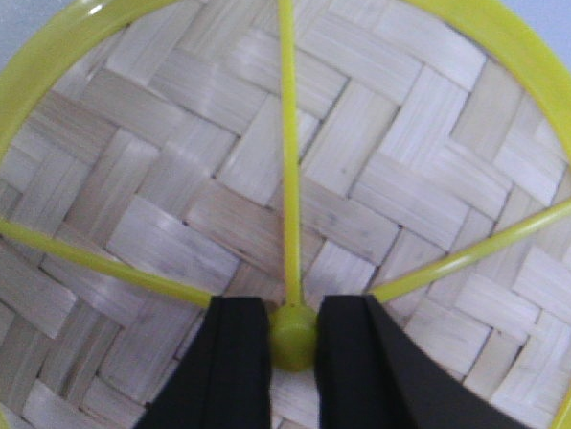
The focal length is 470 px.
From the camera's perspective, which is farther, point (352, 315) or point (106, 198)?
point (106, 198)

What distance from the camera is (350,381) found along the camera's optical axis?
0.090 m

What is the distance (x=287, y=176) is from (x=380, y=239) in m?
0.032

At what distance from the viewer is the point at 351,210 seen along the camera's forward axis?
131 millimetres

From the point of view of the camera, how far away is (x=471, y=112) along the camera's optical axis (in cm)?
13.8

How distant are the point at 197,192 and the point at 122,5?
2.33 inches

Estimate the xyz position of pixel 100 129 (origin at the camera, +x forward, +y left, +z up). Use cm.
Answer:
(13.5, 5.3, 2.4)

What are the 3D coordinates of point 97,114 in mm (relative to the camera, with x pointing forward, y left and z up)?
(135, 54, 28)

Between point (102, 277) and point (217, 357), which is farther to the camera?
point (102, 277)

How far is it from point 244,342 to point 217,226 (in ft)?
0.132

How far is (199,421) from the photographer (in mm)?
76

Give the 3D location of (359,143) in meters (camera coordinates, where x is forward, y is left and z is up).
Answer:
(0.133, -0.021, 0.020)

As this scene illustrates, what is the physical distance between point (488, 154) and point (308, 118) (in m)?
0.054

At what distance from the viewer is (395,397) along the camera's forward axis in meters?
0.083

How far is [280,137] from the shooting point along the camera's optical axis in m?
0.131

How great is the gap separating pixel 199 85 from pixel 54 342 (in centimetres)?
8.5

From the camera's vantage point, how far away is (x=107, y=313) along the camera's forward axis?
134 mm

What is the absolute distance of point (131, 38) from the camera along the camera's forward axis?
136 millimetres

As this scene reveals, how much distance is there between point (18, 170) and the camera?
0.139m

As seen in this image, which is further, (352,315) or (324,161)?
(324,161)
